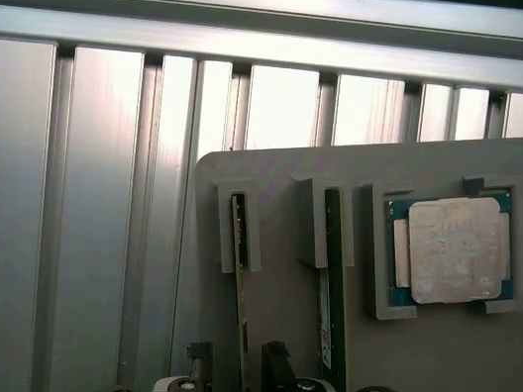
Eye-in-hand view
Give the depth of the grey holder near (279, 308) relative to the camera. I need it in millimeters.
173 mm
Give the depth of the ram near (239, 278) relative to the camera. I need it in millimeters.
149 mm
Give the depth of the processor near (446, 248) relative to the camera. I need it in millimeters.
160 mm
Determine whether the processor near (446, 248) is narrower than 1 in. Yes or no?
No
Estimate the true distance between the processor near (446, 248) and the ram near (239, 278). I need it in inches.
3.5 in
